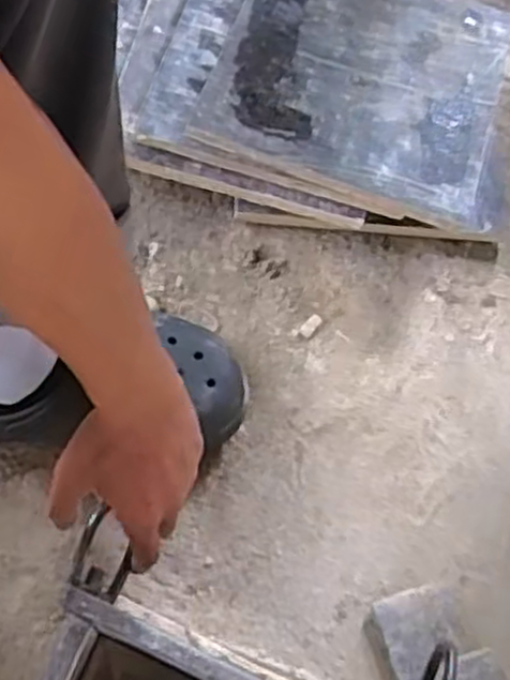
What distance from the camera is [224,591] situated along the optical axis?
0.66 metres

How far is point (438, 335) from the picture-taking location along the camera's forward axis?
2.474ft

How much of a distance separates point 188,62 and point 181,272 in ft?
0.64

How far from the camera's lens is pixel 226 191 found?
72.3 centimetres

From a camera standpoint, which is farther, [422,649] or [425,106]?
[425,106]

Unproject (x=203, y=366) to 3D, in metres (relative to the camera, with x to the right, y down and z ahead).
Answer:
(-0.042, 0.020, 0.649)

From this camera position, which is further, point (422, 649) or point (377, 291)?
point (377, 291)

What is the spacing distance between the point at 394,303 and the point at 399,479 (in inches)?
6.20

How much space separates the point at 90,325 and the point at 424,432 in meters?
0.42

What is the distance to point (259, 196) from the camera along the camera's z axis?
2.379 ft

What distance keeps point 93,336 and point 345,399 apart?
1.221 ft

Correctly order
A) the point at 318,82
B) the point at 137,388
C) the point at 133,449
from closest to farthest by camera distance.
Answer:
the point at 137,388 → the point at 133,449 → the point at 318,82

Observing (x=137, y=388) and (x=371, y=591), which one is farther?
(x=371, y=591)

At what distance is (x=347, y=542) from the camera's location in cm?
67.8

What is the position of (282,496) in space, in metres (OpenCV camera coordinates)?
(0.020, 0.124, 0.685)

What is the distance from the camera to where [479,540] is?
0.69 metres

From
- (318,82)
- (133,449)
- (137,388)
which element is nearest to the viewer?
(137,388)

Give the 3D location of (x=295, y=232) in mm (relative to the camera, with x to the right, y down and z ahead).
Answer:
(37, -102, 769)

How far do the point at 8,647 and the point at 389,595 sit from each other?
29.0cm

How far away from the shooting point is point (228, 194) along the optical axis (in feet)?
2.38

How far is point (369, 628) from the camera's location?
65.9 cm

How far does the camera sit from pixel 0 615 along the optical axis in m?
0.63

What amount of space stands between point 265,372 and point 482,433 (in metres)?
0.19
